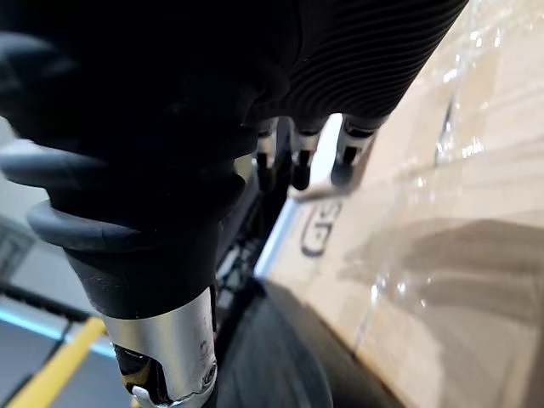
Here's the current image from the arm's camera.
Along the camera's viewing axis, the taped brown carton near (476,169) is 15.6 cm out.
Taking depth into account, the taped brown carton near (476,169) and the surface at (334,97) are 12.6 cm apart.
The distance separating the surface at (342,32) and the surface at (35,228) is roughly 8.8 cm.
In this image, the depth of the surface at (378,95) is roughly 8.7 cm.
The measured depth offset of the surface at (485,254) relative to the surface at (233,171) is 6.2 cm.
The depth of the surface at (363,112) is 9.7 cm.
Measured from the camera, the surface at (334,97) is 8.7 cm away.
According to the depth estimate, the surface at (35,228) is 6.2 cm from the camera.
